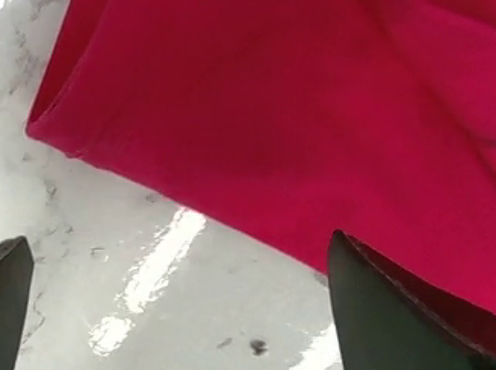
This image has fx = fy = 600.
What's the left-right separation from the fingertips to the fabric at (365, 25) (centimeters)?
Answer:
Right: 5 cm.
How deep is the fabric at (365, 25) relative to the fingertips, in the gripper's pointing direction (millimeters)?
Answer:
60 mm.
